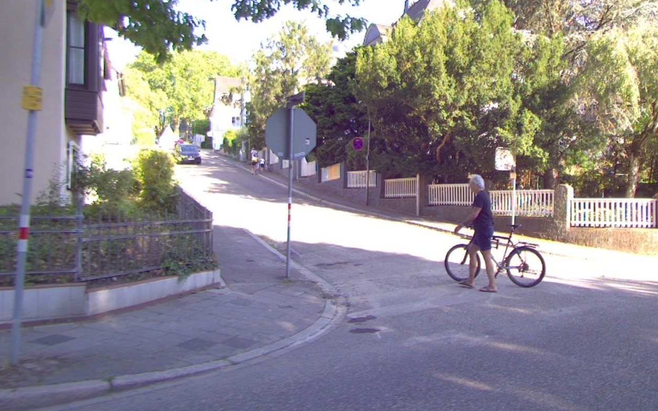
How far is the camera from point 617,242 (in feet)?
46.8

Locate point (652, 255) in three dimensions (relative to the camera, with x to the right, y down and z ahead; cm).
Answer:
(860, 128, 1292)

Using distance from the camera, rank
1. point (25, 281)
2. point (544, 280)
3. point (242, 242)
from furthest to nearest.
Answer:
point (242, 242) > point (544, 280) > point (25, 281)

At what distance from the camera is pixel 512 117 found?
16358 millimetres

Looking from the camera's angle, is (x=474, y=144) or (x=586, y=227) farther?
(x=474, y=144)

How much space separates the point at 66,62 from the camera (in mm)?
13757

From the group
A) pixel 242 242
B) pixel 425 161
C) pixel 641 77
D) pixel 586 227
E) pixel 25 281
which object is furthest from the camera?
pixel 425 161

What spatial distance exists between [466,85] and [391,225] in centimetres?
535

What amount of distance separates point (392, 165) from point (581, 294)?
14.8 meters

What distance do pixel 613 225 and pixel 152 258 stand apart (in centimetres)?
1275

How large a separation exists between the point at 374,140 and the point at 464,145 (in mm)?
6979

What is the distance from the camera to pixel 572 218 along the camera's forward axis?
15108 mm

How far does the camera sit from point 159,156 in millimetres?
15182

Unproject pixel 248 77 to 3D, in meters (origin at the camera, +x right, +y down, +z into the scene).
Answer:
(-6.34, -9.88, 41.97)

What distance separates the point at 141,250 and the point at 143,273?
96cm

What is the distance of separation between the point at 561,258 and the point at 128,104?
52218mm

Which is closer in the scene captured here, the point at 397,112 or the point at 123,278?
the point at 123,278

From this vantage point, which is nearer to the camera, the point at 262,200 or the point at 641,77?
the point at 641,77

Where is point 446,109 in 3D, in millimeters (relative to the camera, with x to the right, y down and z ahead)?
(4420, -3476, 18997)

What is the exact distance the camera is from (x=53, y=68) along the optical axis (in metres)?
13.0

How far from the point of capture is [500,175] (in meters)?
17.9

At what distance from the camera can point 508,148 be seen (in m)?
16.1

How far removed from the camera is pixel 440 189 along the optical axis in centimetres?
2008
